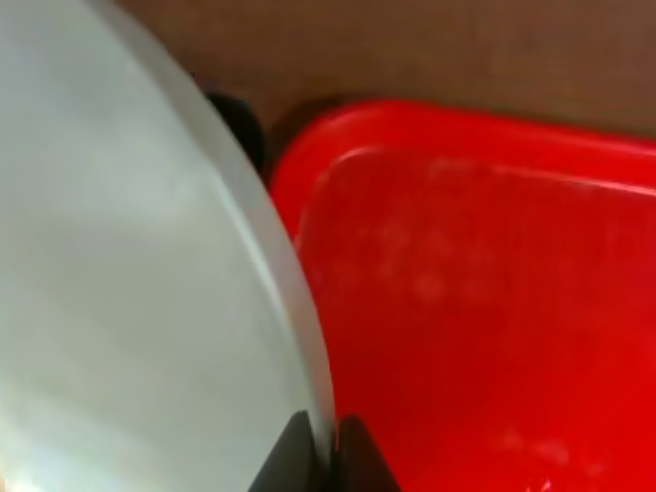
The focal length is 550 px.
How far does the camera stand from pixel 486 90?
248 millimetres

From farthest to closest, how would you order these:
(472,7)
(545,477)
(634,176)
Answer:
(472,7) > (634,176) > (545,477)

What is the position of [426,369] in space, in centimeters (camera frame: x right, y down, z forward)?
(3.9, 4.9, 21.8)

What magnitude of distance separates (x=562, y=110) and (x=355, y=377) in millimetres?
148

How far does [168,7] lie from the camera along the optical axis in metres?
0.269

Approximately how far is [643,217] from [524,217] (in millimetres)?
48

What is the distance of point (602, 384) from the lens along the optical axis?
0.697 feet

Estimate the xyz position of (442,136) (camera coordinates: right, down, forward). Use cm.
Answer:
(4.9, -4.7, 23.6)

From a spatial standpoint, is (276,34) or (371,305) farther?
(276,34)

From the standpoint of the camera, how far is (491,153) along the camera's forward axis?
235 mm

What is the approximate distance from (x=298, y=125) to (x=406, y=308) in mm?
95

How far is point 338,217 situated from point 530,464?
12.2 cm

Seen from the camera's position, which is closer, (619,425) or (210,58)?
(619,425)

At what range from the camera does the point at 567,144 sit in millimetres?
229

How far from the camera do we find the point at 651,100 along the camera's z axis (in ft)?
0.791

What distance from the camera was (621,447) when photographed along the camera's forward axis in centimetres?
20.7

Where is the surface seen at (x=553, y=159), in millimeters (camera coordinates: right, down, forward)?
(96, -37, 232)

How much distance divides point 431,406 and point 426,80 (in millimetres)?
143

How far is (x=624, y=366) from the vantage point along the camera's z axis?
214mm

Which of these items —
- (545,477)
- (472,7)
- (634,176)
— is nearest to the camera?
(545,477)

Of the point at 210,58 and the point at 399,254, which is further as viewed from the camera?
the point at 210,58

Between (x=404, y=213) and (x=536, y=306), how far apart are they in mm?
65

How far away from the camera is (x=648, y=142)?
226mm
